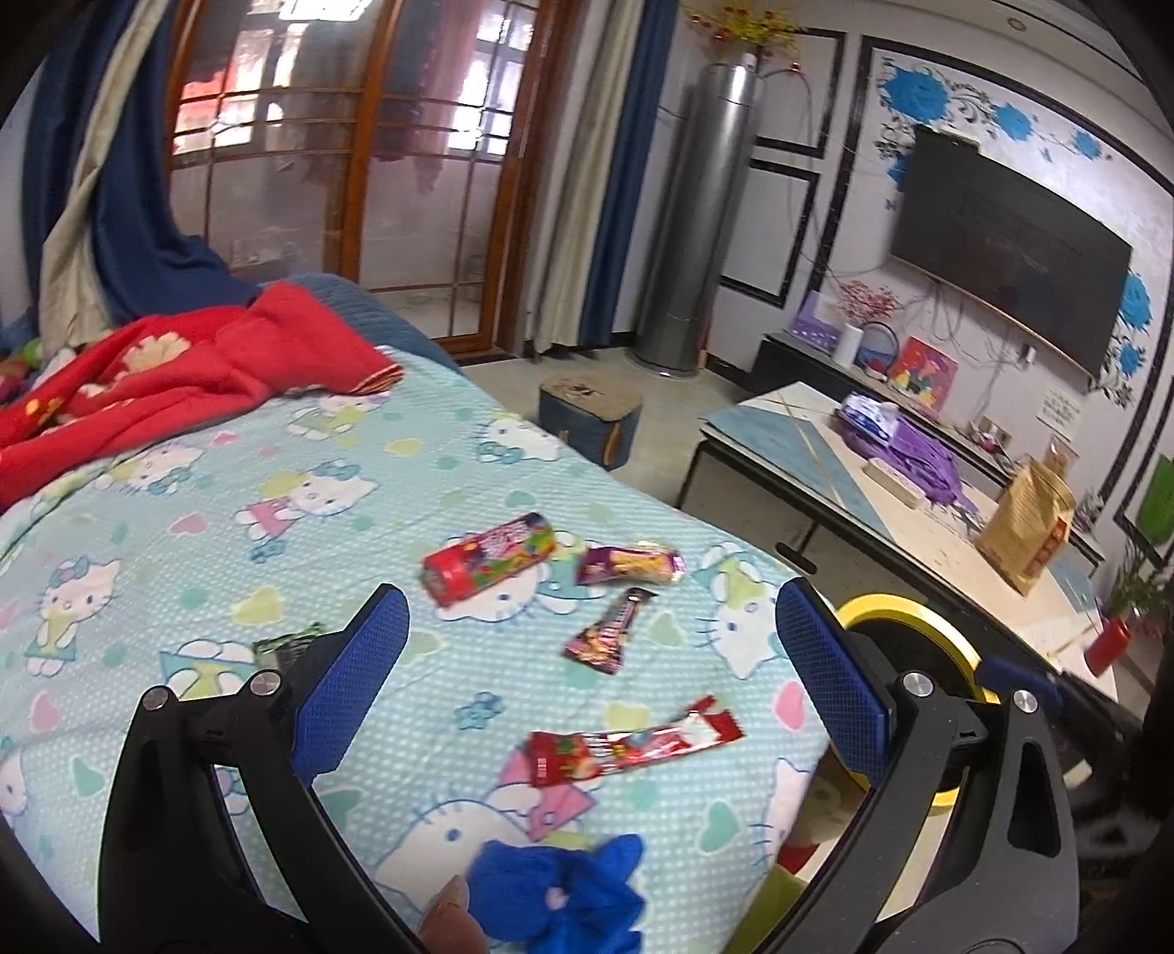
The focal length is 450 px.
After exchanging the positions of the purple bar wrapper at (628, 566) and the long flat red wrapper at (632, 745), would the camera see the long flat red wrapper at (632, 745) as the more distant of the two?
yes
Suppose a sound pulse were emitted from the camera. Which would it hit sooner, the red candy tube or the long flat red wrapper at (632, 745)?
the long flat red wrapper
